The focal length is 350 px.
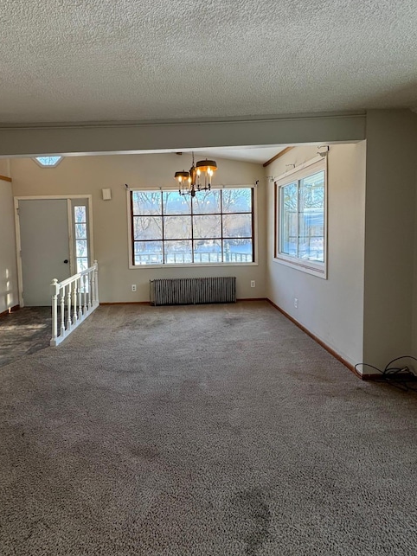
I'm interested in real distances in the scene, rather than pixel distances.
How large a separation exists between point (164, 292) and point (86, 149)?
372cm

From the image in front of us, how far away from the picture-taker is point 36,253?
250 inches

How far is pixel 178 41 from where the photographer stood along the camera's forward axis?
1.68m

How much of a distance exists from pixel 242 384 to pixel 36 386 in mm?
1922

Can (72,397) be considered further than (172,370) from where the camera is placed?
No

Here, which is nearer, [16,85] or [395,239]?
[16,85]

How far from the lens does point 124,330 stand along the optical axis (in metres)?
4.99

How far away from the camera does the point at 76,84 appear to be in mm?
2163

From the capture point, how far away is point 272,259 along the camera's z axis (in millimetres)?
6300

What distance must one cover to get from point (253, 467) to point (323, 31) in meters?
2.44

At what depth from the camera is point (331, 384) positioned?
3338mm

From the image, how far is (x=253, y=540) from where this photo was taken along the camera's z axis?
1.74m

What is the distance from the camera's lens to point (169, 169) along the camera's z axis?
6287 mm

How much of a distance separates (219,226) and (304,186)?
2151 mm

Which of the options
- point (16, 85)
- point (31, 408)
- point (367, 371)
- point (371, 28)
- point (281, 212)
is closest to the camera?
point (371, 28)

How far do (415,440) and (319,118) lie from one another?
2.63m

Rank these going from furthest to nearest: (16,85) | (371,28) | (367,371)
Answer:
(367,371) → (16,85) → (371,28)

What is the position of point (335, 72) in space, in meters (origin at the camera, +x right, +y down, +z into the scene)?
(0.83, -1.35, 2.23)

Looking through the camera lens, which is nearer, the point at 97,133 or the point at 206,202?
the point at 97,133

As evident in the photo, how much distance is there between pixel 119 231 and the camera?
21.0 ft

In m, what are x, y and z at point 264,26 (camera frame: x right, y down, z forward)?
(0.27, -1.21, 1.59)

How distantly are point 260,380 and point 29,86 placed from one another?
308cm

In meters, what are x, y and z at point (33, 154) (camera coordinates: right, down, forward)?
(-1.67, -1.18, 3.09)
